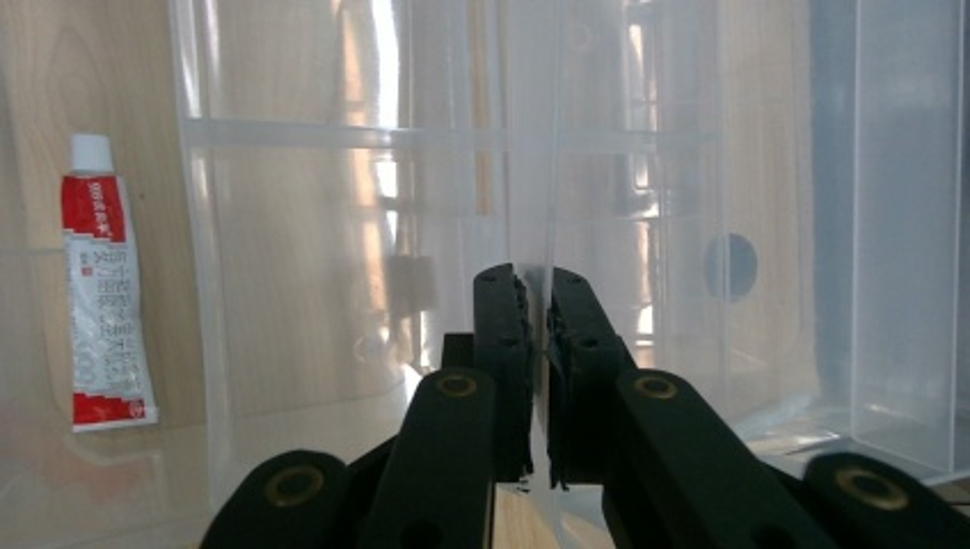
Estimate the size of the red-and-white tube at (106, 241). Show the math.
Actual size ≈ 13.6 cm
Edge pixels: (101, 135), (115, 427)
Size in the image = √((115 - 101)² + (427 - 135)²) = 292 px
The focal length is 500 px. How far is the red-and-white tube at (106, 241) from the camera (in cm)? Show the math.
Distance = focal length · actual size / size in the image = 500 · 13.6 / 292 = 23.3 cm
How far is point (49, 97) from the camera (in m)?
0.224
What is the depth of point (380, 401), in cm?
28.1
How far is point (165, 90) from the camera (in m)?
0.239
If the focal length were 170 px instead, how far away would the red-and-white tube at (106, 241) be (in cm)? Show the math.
Distance = focal length · actual size / size in the image = 170 · 13.6 / 292 = 7.9 cm
